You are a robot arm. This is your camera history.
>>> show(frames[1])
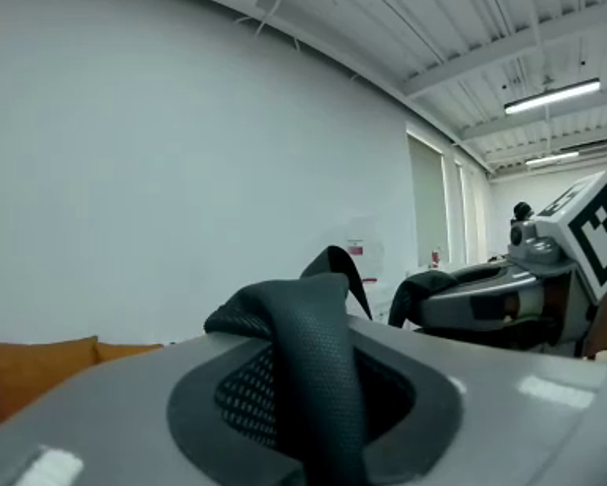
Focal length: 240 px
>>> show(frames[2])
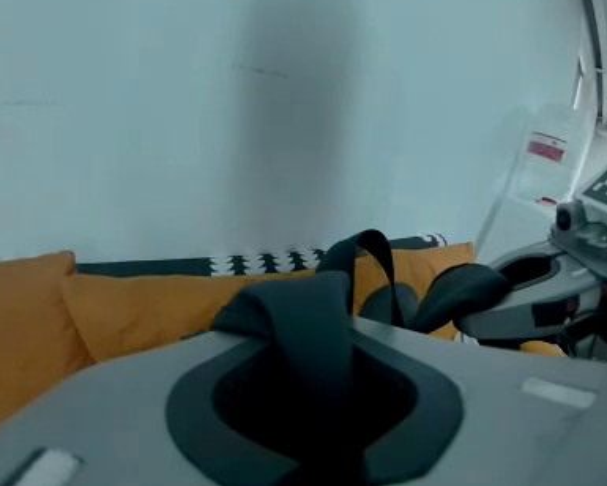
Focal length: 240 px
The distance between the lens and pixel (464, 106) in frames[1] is 2.59 m.
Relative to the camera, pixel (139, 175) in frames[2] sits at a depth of 0.34 m.
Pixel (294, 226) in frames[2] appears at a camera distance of 0.53 m.
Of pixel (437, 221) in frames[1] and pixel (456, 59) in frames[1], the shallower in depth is pixel (456, 59) in frames[1].
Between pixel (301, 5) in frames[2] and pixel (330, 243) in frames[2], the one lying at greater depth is pixel (330, 243) in frames[2].
